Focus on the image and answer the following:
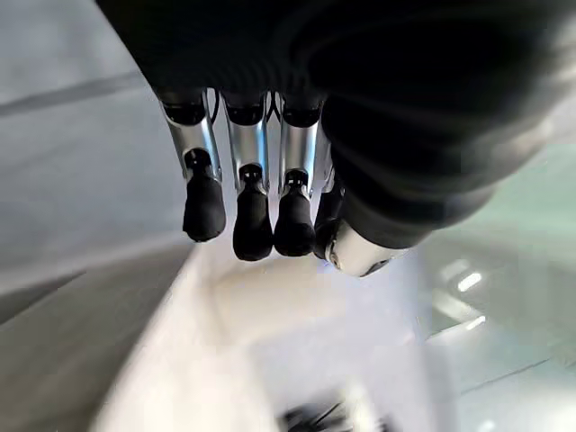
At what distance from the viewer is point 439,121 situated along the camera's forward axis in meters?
0.052

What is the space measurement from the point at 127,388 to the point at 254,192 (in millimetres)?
108

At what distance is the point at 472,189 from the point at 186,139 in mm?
110

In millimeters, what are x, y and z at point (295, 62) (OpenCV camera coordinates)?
(0, -35, 58)

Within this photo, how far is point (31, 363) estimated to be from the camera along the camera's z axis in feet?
0.519

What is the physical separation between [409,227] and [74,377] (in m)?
0.170

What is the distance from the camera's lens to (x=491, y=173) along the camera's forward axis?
59mm

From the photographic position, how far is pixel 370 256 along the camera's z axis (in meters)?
0.110

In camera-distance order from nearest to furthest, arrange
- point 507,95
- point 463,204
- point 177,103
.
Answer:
point 507,95
point 463,204
point 177,103

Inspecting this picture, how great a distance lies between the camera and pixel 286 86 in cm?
6.7

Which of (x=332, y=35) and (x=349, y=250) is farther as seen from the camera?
(x=349, y=250)

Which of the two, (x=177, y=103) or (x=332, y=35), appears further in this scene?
(x=177, y=103)

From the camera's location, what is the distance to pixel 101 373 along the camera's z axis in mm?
139

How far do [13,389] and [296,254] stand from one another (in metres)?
0.157

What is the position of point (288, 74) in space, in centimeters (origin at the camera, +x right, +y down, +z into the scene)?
(-0.1, -3.4, 6.2)

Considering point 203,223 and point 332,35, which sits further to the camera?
point 203,223

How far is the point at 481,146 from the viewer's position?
5.3cm

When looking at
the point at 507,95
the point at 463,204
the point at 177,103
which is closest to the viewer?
the point at 507,95

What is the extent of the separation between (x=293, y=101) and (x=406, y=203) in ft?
0.210

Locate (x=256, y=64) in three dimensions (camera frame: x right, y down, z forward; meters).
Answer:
(-0.008, -0.036, 0.062)

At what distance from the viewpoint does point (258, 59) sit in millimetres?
60

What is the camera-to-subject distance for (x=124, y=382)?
0.131 meters

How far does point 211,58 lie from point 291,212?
0.077m
